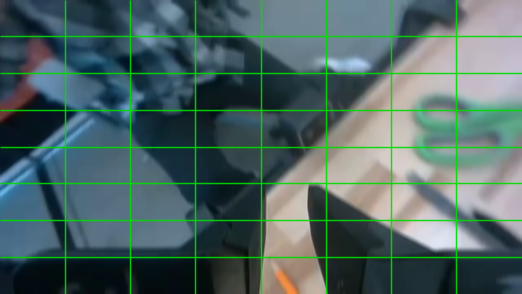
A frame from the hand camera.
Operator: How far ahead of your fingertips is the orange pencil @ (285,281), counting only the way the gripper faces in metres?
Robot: 0.074 meters.
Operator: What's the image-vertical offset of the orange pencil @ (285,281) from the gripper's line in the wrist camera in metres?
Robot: Down: 0.128 meters.
